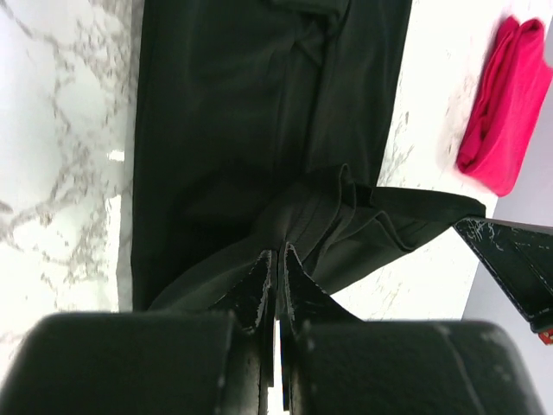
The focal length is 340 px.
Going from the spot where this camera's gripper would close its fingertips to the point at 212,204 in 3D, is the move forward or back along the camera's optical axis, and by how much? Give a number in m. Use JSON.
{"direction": "forward", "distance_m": 0.064}

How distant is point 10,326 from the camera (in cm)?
16.5

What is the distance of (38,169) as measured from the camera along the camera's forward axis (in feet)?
0.507

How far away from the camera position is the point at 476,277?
0.737 metres

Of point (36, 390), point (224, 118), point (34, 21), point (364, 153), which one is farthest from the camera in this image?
point (364, 153)

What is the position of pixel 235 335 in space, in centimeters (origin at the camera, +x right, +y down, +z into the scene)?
(-0.5, 1.5, 3.9)

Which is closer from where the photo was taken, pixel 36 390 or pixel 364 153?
pixel 36 390

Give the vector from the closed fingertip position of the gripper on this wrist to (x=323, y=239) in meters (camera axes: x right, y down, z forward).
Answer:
(0.028, 0.001, 0.066)

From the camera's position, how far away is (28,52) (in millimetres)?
142

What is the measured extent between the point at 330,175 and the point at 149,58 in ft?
0.382

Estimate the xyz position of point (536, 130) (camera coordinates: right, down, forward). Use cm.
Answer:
(49.0, -15.0, 64.4)

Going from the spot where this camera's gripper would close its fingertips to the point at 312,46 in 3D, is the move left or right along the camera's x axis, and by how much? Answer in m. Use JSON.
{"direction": "right", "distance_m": 0.023}

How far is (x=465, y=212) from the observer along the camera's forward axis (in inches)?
9.79

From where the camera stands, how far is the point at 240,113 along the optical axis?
20.5cm

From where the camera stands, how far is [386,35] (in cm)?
27.2

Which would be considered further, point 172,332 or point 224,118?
point 224,118

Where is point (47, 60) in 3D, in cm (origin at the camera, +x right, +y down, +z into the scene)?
(-10.2, -6.5, 14.6)

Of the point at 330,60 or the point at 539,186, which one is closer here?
the point at 330,60

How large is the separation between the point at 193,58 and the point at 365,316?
349mm

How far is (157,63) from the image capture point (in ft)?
0.555

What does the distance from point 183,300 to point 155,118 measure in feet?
0.343

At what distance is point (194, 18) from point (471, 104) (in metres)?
0.407

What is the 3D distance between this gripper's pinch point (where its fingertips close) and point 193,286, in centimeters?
7.8

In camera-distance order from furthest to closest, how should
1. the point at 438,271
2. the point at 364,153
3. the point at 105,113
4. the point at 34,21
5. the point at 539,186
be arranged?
1. the point at 539,186
2. the point at 438,271
3. the point at 364,153
4. the point at 105,113
5. the point at 34,21

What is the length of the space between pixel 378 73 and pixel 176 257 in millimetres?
216

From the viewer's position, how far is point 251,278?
0.102 meters

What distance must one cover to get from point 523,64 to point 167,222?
1.601 feet
